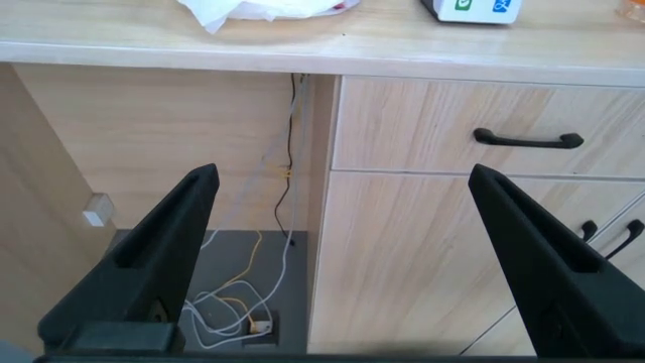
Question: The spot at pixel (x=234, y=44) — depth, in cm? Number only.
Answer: 32.5

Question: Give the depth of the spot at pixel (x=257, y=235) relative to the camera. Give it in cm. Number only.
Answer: 127.4

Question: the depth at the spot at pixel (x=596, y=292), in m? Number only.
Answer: 0.075

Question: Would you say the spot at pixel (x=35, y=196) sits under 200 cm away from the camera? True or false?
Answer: True

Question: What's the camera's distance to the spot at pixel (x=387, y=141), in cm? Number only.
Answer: 40.8

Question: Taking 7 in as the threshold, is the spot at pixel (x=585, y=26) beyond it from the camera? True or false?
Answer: True

